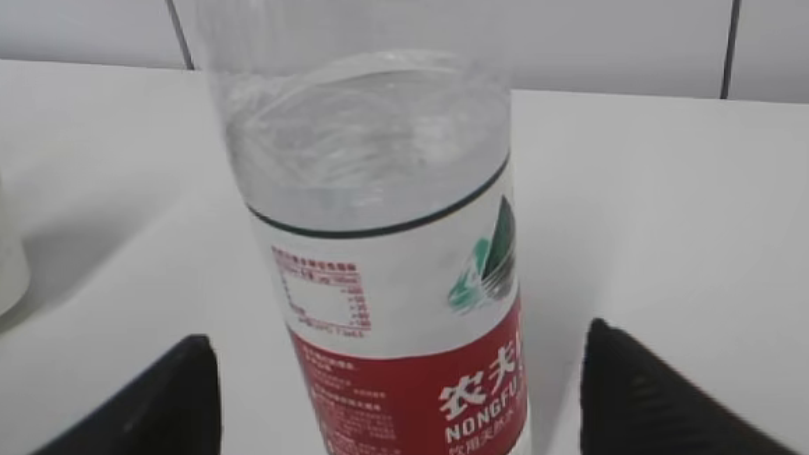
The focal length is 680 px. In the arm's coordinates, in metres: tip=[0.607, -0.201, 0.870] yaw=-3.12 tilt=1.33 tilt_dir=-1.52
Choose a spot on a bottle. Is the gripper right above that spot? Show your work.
Bottle: at (396, 295)
Where the gripper would land: below the picture
Gap right in the picture ~ 0.000 m
Gap up in the picture ~ 0.025 m
Picture right, in the arm's axes = (cos(yaw), sin(yaw)) = (cos(-3.12), sin(-3.12)) = (-1.000, -0.022)
Picture up, in the arm's axes = (-sin(yaw), cos(yaw)) = (0.022, -1.000)
Move = gap right * picture right + gap up * picture up = 0.000 * (-1.000, -0.022) + 0.025 * (0.022, -1.000) = (0.001, -0.025) m
Goal = tip + move = (0.607, -0.201) + (0.001, -0.025) = (0.608, -0.226) m
Distance to move = sqrt(0.001**2 + (-0.025)**2) = 0.025 m
Lined up (within 0.02 m)? 0.025 >= 0.02, so no
